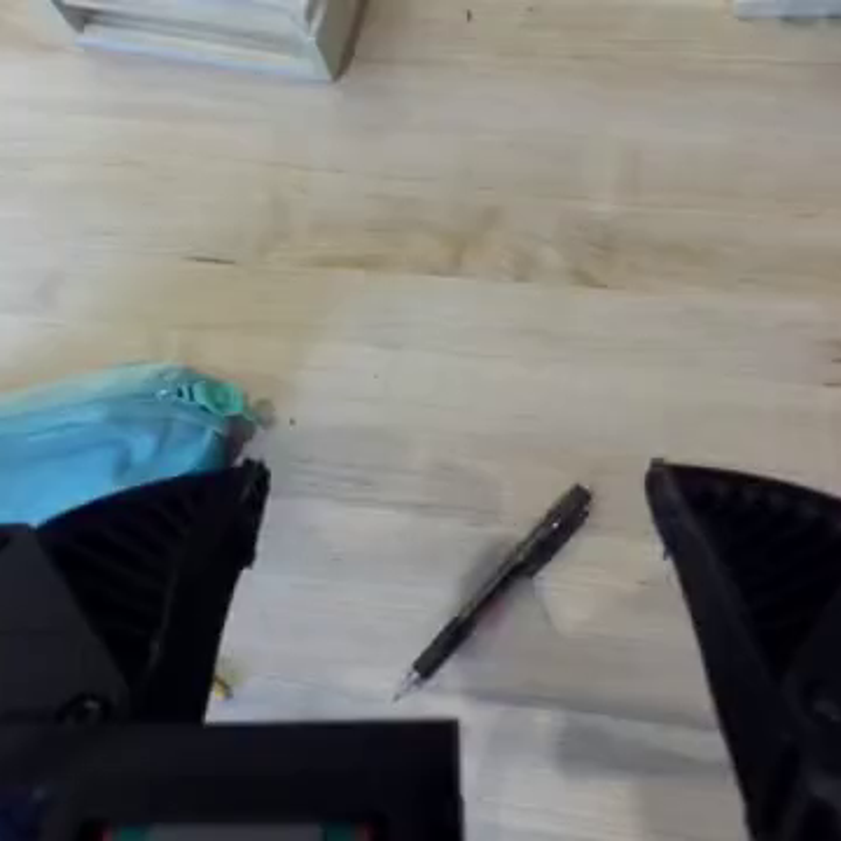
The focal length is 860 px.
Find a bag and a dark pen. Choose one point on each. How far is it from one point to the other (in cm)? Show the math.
Bag: pixel (5, 459), depth ≈ 43.2 cm
Dark pen: pixel (524, 561), depth ≈ 44.6 cm
Gap across the image ≈ 26.9 cm
Depth gap = 44.6 - 43.2 = 1.4 cm
Total distance = sqrt(gap across the image^2 + depth gap^2) = sqrt(26.9^2 + 1.4^2) = 26.9 cm
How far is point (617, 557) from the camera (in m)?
0.446
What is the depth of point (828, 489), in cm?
43.8
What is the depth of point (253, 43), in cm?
53.8
